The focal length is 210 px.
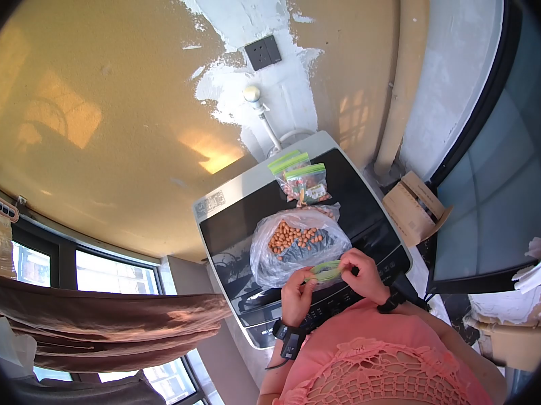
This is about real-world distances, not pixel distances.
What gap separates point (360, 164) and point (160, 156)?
4.009 ft

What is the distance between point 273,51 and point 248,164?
1.540 ft

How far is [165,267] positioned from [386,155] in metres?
1.56

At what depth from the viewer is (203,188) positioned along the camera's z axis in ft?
2.78

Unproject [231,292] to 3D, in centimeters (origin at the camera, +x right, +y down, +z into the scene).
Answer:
(-17.6, 40.2, 85.4)

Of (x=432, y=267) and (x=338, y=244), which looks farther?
(x=432, y=267)

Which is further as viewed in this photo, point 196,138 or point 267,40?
point 196,138

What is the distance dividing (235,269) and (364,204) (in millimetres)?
999

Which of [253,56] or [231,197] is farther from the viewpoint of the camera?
[231,197]

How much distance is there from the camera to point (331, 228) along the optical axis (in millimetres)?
491

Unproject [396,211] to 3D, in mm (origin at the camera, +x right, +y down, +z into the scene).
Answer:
(684, 54, 976)

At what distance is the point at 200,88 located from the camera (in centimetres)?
48.2

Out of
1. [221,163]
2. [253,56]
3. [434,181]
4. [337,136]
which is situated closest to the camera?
[253,56]

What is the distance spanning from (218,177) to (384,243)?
2.729ft

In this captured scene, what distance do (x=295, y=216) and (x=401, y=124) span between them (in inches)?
31.32

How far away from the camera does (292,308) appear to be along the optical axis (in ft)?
1.23

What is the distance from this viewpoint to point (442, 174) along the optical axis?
3.368ft

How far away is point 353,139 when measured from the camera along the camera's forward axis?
1026 millimetres

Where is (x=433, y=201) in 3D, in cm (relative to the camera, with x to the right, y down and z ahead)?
(93.5, -0.1, 91.2)

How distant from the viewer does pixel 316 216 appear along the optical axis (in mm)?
500

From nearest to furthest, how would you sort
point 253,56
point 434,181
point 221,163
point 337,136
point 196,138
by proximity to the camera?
point 253,56
point 196,138
point 221,163
point 337,136
point 434,181

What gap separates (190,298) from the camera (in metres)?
0.47

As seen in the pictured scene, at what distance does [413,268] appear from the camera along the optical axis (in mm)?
1122
